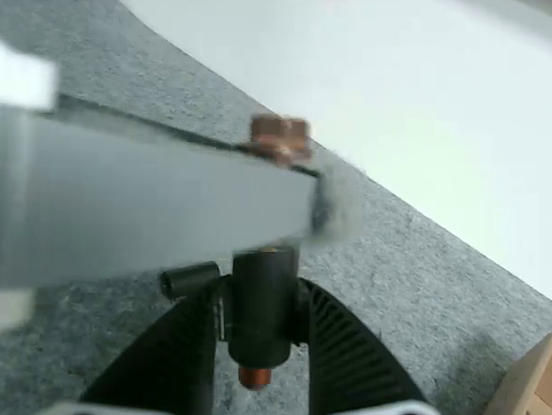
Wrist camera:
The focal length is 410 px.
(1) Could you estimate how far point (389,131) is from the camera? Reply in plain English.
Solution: Relative to the camera, point (389,131) sits at a depth of 463 millimeters.
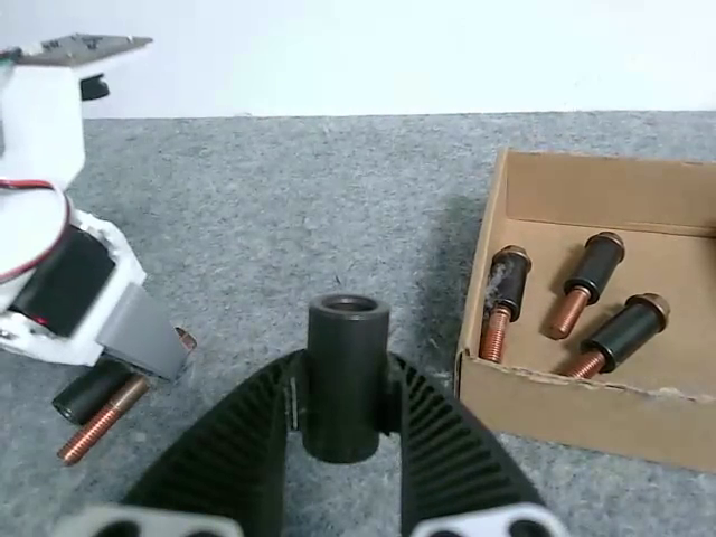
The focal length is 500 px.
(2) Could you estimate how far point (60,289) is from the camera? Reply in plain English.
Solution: Relative to the camera, point (60,289) sits at a depth of 163 millimeters.
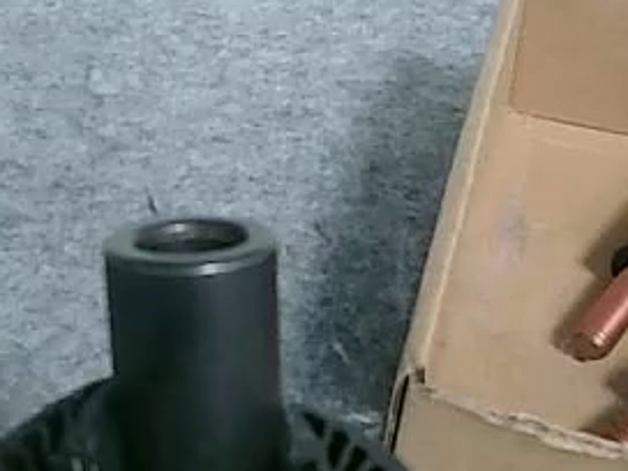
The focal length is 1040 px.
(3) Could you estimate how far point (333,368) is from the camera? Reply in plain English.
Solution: Relative to the camera, point (333,368) sits at a depth of 248 millimeters.
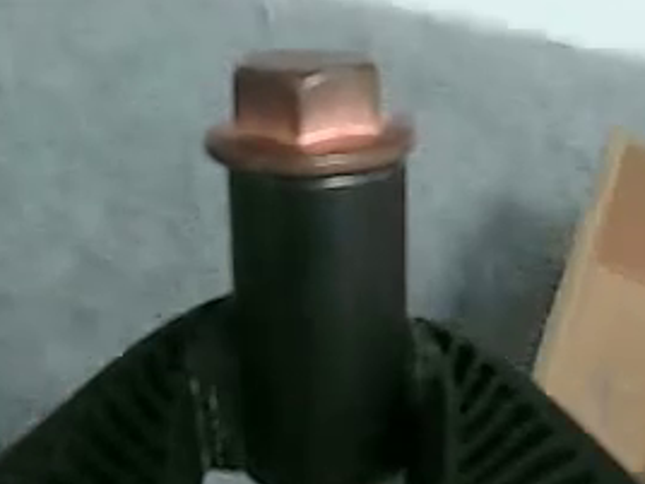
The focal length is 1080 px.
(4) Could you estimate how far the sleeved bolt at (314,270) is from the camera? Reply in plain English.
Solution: Relative to the camera, the sleeved bolt at (314,270) sits at a depth of 112 millimeters.
